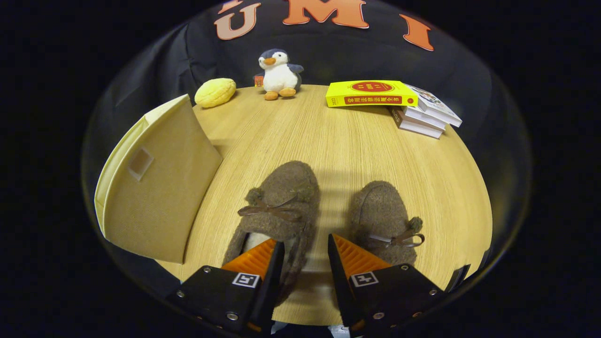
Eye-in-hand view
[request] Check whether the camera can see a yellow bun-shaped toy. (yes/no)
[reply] Yes.
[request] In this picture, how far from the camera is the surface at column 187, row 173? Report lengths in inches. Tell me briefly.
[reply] 7.6 inches.
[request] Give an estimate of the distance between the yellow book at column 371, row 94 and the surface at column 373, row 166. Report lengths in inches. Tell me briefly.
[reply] About 9.4 inches.
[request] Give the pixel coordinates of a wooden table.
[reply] column 347, row 145
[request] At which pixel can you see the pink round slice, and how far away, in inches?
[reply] I'd need a view that shows the pink round slice, and this one doesn't.
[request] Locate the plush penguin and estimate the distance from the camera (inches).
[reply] column 279, row 74, 15.6 inches
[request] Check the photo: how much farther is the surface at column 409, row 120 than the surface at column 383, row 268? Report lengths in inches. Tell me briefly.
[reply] 10.1 inches, approximately.
